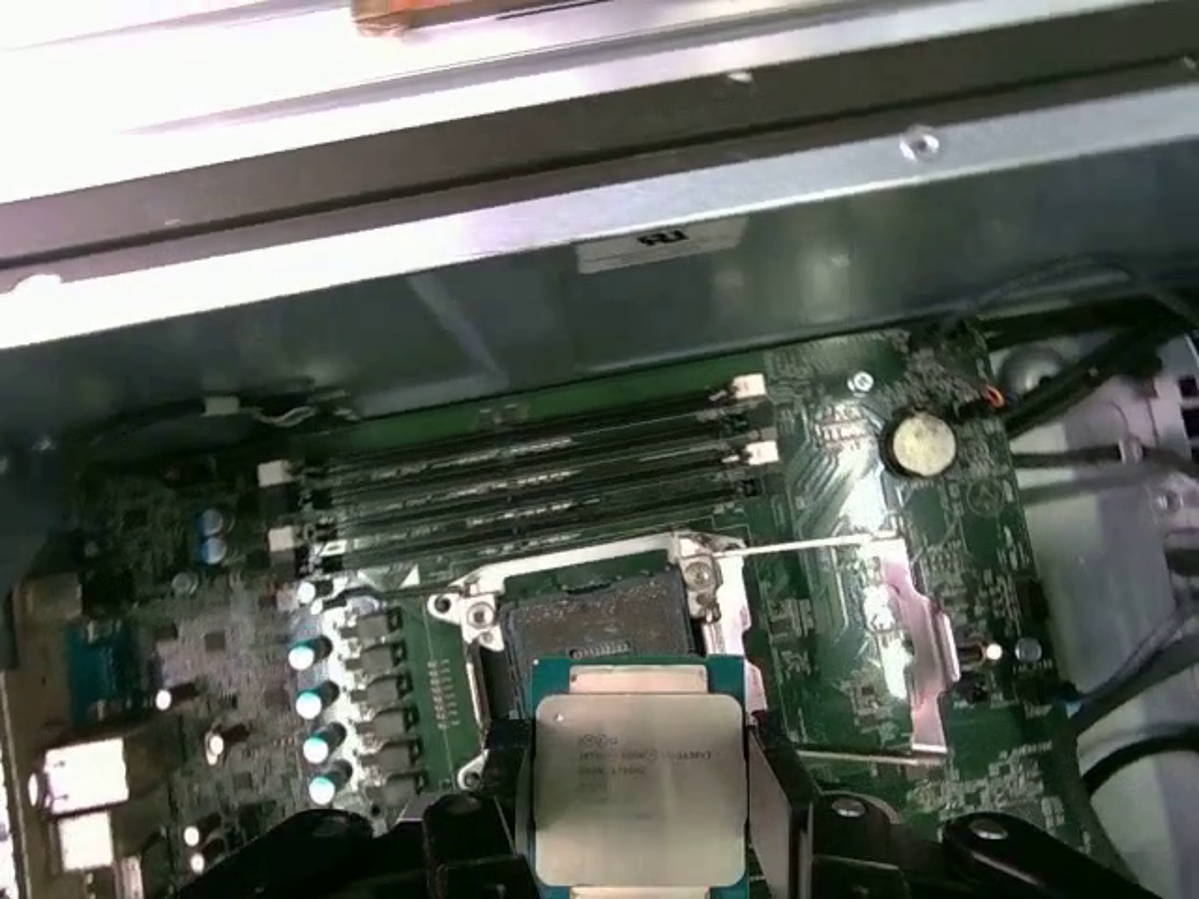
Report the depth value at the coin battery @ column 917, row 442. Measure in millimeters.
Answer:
Roughly 235 millimeters.
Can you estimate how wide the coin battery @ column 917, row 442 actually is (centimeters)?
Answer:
roughly 2.3 centimeters
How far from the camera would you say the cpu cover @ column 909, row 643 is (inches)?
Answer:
About 9.3 inches.
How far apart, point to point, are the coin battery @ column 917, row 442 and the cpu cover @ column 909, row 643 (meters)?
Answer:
It's about 0.064 meters.
